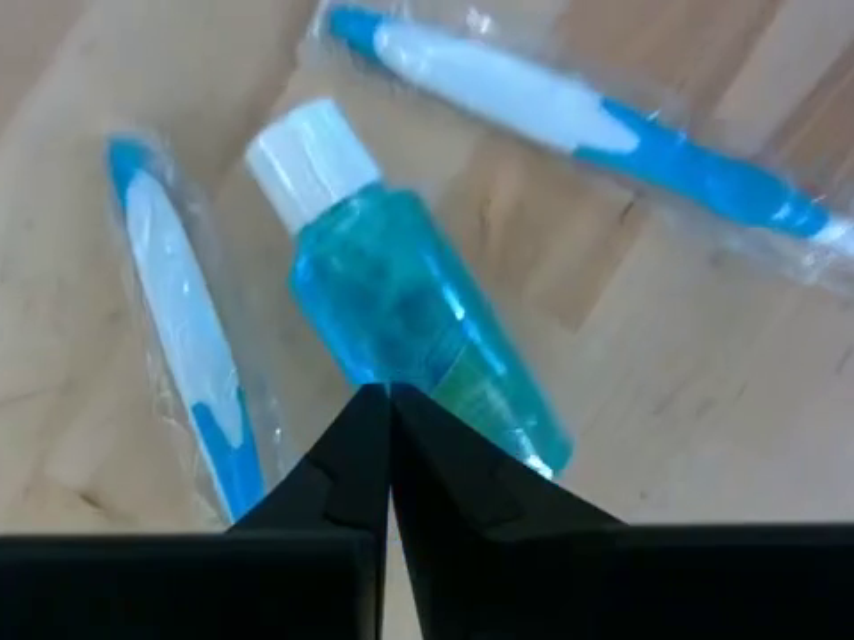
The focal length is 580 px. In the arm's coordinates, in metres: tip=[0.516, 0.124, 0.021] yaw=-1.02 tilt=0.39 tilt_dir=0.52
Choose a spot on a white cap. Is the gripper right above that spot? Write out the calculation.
White cap: at (312, 162)
Going straight down, the gripper lands at: (388, 400)
Offset right in the picture ~ -0.016 m
Offset up in the picture ~ 0.048 m
Picture right, in the arm's axes = (cos(yaw), sin(yaw)) = (cos(-1.02), sin(-1.02)) = (0.523, -0.852)
Picture up, in the arm's axes = (-sin(yaw), cos(yaw)) = (0.852, 0.523)
Move = offset right * picture right + offset up * picture up = -0.016 * (0.523, -0.852) + 0.048 * (0.852, 0.523) = (0.033, 0.039) m
New position = tip + move = (0.516, 0.124) + (0.033, 0.039) = (0.549, 0.163) m
Length of the move = sqrt(0.033**2 + 0.039**2) = 0.051 m
Lined up (within 0.02 m)? 0.051 >= 0.02, so no
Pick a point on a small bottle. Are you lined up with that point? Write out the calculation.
Small bottle: at (394, 304)
Going straight down, the gripper lands at: (388, 400)
Offset right in the picture ~ 0.000 m
Offset up in the picture ~ 0.020 m
Picture right, in the arm's axes = (cos(yaw), sin(yaw)) = (cos(-1.02), sin(-1.02)) = (0.523, -0.852)
Picture up, in the arm's axes = (-sin(yaw), cos(yaw)) = (0.852, 0.523)
Move = offset right * picture right + offset up * picture up = 0.000 * (0.523, -0.852) + 0.020 * (0.852, 0.523) = (0.017, 0.010) m
New position = tip + move = (0.516, 0.124) + (0.017, 0.010) = (0.533, 0.134) m
Length of the move = sqrt(0.017**2 + 0.010**2) = 0.01972 m
Lined up (within 0.02 m)? 0.01972 < 0.02, so yes
